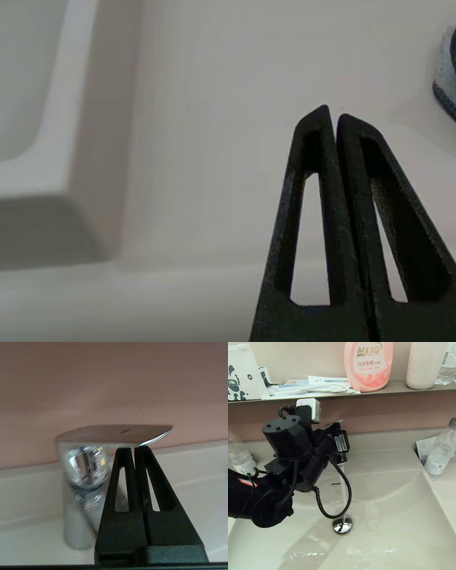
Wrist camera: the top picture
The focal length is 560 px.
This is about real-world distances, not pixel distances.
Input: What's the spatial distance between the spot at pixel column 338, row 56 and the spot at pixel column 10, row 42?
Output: 0.210 m.
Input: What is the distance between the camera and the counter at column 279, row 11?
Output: 0.317 m.
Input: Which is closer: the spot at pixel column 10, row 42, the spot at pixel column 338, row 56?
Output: The spot at pixel column 338, row 56.
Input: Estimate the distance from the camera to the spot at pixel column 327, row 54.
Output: 0.295 m.
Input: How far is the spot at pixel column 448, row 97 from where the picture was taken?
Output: 0.262 m.
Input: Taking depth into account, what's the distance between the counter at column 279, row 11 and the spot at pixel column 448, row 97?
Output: 0.110 m.
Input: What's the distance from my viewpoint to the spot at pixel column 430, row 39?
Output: 0.293 m.
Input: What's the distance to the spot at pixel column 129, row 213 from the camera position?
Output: 0.260 m.
